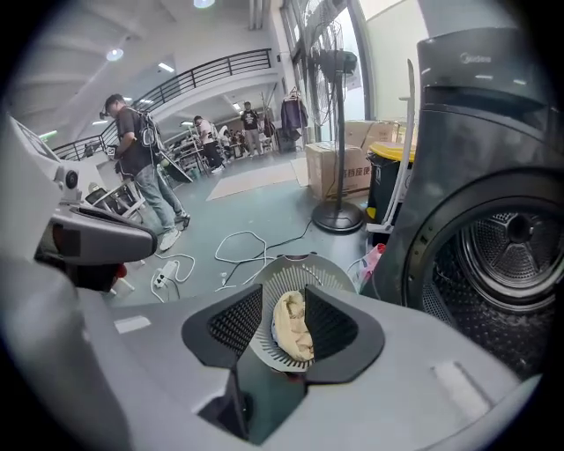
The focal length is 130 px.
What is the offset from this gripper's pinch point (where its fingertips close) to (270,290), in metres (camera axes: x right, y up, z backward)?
(-0.042, -0.200, -0.358)

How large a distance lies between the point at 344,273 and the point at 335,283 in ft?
0.259

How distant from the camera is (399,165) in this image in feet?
1.655

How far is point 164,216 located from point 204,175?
2.589 meters

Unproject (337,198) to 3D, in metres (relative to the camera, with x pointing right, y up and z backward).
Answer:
(0.395, 0.176, -0.927)

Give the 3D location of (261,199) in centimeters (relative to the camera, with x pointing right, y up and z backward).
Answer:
(-24.2, 25.6, -144.1)

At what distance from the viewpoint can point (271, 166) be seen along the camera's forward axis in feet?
8.120

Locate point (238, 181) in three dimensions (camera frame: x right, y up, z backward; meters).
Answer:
(-0.755, 0.704, -2.125)

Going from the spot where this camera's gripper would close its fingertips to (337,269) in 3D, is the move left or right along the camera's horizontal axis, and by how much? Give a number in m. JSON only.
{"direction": "right", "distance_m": 0.180}

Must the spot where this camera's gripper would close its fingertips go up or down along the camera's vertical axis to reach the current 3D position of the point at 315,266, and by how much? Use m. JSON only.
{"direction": "down", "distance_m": 0.108}

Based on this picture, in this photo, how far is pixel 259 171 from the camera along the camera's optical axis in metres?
2.340

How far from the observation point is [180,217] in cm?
139.0

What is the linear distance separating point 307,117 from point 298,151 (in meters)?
0.858

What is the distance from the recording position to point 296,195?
137.0cm

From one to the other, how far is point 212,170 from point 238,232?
327.0 cm

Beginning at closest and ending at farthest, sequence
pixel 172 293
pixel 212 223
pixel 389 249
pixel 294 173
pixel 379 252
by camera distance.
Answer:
pixel 389 249 → pixel 379 252 → pixel 172 293 → pixel 212 223 → pixel 294 173

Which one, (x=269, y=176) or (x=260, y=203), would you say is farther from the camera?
(x=269, y=176)

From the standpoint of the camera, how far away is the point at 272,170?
2227 mm

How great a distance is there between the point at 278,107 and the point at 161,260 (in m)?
4.699

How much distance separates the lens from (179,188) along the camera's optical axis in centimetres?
283.6

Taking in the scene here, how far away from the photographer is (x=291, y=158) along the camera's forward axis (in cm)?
272.3

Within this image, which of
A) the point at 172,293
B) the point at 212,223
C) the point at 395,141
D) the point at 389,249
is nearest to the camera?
the point at 389,249

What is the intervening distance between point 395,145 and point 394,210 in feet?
1.266

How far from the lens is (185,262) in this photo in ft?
2.885

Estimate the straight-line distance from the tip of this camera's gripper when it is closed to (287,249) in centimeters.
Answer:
75.0

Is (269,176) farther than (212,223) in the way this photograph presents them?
Yes
